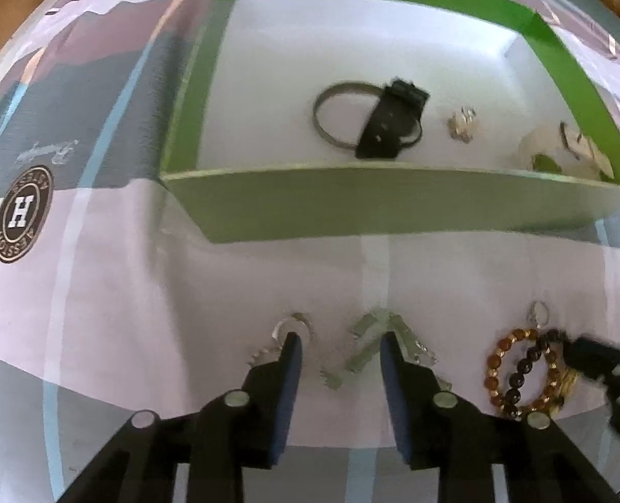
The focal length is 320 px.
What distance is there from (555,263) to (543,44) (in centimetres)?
20.5

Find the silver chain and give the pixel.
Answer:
(369,344)

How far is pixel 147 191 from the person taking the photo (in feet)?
0.54

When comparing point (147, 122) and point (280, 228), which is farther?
point (147, 122)

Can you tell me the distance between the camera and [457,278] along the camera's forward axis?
167mm

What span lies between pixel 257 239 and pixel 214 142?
7.5 centimetres

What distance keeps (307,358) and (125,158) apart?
17.6cm

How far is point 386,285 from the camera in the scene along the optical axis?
16.5 cm

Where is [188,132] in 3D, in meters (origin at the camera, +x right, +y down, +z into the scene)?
(-0.054, -0.053, 0.126)

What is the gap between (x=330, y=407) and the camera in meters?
0.14

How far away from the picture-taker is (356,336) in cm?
15.6

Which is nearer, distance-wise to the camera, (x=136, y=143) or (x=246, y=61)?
(x=136, y=143)

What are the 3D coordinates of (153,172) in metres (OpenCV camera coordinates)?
(-0.096, -0.048, 0.171)

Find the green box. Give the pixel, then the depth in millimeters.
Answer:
(391, 212), 143 millimeters

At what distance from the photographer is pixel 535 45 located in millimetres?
190

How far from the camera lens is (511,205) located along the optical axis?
139 millimetres

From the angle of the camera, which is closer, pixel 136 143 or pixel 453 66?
pixel 136 143

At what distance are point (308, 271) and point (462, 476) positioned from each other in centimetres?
12.9

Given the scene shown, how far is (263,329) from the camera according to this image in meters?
0.16
